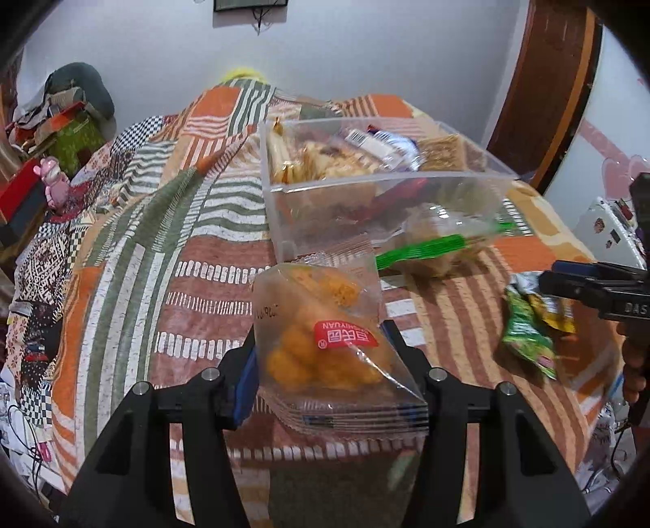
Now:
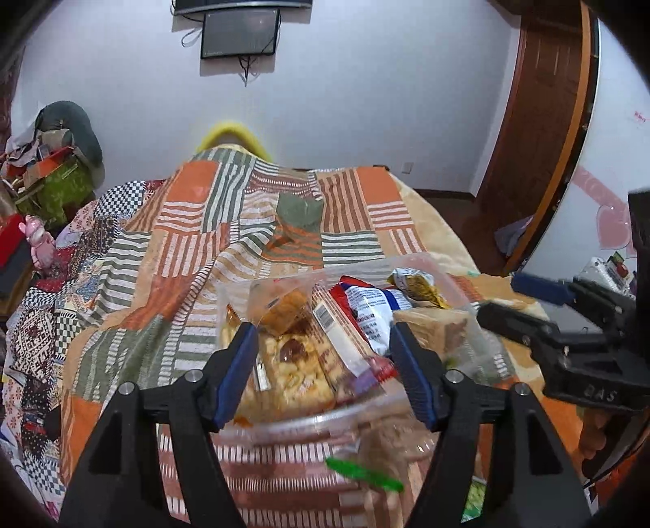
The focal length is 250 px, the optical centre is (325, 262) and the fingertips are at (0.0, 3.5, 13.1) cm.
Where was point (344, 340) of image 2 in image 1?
[377, 144]
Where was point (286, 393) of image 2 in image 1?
[329, 169]
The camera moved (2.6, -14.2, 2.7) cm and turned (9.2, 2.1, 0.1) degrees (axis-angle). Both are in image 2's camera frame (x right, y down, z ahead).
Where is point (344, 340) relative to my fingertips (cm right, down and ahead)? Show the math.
Same point in image 1: (377, 144)
Lens distortion: too large to triangulate
Estimated depth ≈ 20.4 cm
Right of the camera ≈ 1.6 cm
Down from the camera ≈ 6.6 cm
From the fingertips = (right, down, depth) − fingertips = (1.6, 6.6, 20.4) − (0.0, 3.5, 13.1) = (1.6, 3.1, 7.3) cm
If I closed now, would that point be between the fingertips? no
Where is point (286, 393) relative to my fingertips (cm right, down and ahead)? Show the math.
Same point in image 1: (329, 169)
Lens distortion: too large to triangulate
Estimated depth ≈ 17.1 cm
Right of the camera ≈ -3.0 cm
Down from the camera ≈ 10.0 cm
From the fingertips = (right, down, depth) − fingertips = (-3.0, 10.0, 17.1) − (0.0, 3.5, 13.1) = (-3.0, 6.5, 4.0) cm
If I closed now, would that point be between the fingertips? no
